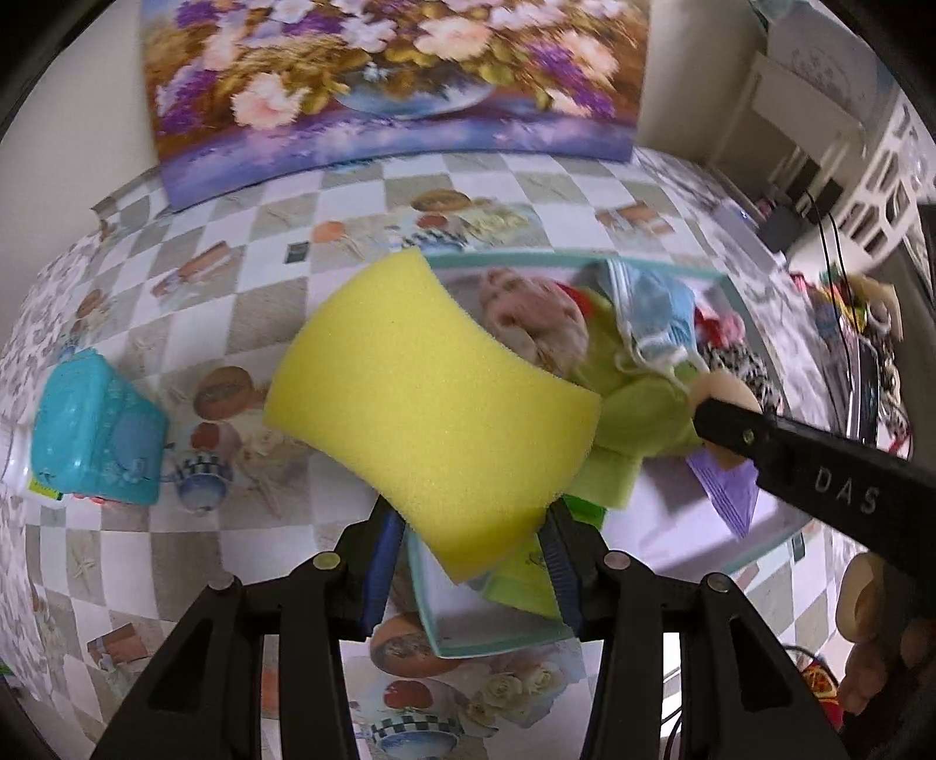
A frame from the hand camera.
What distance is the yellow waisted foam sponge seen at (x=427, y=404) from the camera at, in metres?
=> Approx. 0.101 m.
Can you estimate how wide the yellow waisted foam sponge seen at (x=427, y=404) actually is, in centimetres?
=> Approx. 5.9 cm.
